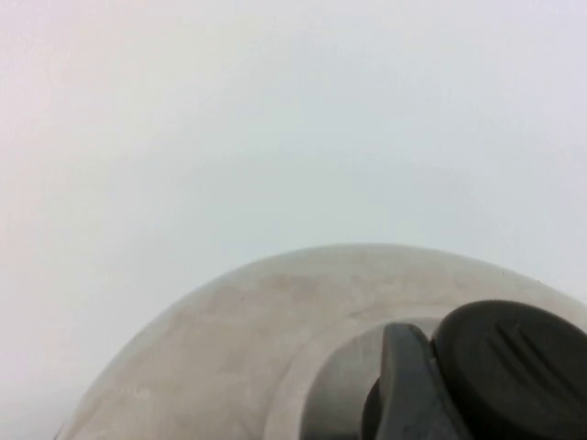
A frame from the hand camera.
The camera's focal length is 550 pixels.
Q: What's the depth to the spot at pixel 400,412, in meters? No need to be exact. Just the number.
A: 0.08
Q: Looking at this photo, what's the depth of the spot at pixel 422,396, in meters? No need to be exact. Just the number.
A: 0.08
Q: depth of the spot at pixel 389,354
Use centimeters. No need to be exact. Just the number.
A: 10
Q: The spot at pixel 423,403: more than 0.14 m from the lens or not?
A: no
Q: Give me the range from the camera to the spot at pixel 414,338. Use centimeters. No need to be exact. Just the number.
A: 10
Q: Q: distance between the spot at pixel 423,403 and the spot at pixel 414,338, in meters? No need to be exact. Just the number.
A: 0.02
